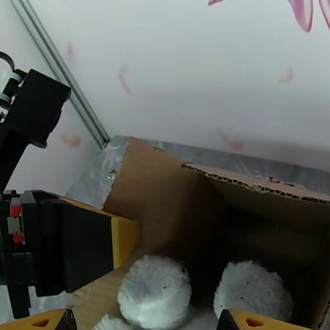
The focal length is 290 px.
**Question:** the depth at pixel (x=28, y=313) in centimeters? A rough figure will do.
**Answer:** 13 cm

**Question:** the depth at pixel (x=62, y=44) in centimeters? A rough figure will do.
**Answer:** 63 cm

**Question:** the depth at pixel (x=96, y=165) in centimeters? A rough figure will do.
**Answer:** 74 cm

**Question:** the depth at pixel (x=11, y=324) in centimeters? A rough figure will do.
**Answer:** 7 cm

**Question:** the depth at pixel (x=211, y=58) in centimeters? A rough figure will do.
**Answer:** 46 cm

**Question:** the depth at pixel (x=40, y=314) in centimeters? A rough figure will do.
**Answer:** 8 cm

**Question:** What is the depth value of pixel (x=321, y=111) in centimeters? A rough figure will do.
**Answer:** 40 cm

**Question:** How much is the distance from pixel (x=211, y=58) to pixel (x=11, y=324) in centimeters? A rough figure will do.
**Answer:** 47 cm

